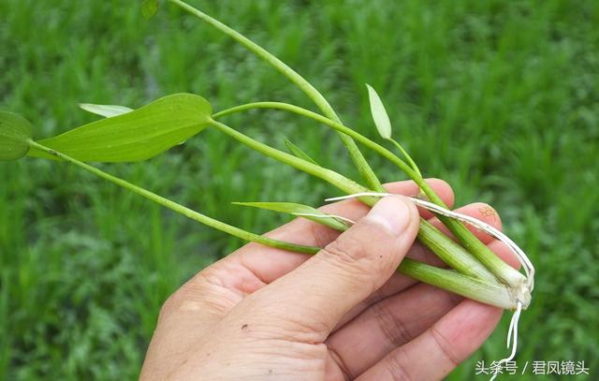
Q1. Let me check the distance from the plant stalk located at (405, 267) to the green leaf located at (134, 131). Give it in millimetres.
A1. Looks like 108 mm.

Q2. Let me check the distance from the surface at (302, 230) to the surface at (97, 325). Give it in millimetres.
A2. Looks like 128 mm.

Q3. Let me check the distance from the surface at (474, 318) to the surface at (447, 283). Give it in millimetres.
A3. Looks like 17 mm.

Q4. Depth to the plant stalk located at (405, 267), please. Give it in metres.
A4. Around 0.411 m.

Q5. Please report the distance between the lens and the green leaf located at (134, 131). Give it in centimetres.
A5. 39.2 cm, roughly.

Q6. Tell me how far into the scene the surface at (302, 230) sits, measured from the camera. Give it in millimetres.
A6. Roughly 435 mm.

